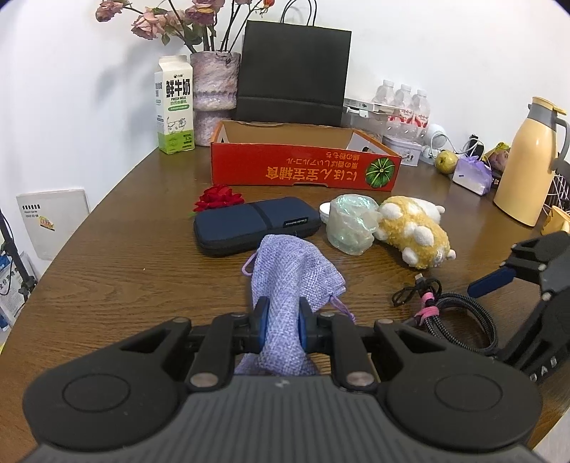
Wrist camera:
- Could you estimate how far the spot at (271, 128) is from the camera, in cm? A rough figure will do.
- 58 cm.
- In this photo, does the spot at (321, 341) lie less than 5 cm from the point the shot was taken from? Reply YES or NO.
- NO.
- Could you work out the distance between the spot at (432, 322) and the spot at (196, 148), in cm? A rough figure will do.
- 60 cm.
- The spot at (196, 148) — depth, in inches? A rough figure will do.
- 23 in.
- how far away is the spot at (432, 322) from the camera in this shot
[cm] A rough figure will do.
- 18 cm.
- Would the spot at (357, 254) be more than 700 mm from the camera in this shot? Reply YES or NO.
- NO.
